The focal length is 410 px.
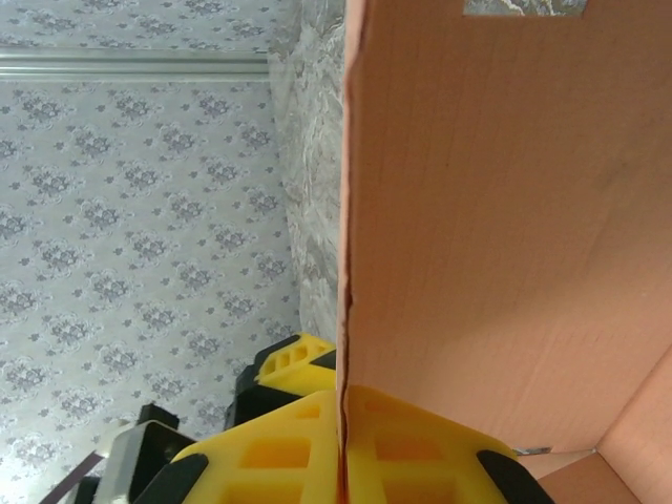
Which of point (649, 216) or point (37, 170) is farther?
point (37, 170)

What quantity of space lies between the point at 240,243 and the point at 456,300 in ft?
2.099

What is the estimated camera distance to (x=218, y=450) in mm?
65

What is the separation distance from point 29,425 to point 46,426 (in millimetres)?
22

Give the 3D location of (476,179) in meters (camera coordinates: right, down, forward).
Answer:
(0.027, -0.014, 0.080)

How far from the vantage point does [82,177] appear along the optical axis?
0.641m

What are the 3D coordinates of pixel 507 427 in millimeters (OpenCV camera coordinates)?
(58, 60, 138)

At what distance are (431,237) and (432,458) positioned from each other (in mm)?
42

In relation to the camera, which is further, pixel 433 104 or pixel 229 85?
pixel 229 85

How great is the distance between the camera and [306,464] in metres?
0.067

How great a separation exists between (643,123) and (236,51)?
71.9cm

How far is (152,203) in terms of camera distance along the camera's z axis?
670 millimetres

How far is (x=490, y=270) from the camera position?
0.311 feet

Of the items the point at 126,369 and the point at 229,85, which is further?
the point at 229,85

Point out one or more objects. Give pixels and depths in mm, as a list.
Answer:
- paper box (504, 210): 85 mm

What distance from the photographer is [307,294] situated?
0.602 meters

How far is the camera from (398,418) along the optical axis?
0.245ft

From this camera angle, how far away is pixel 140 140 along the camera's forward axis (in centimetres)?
66.7
